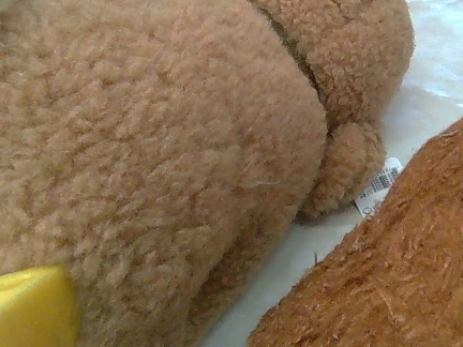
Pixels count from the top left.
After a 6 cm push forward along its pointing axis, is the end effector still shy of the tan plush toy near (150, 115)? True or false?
False
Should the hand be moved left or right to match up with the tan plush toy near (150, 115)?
Left
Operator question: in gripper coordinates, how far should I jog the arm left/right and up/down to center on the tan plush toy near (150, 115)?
3.4 cm left, then 3.0 cm up
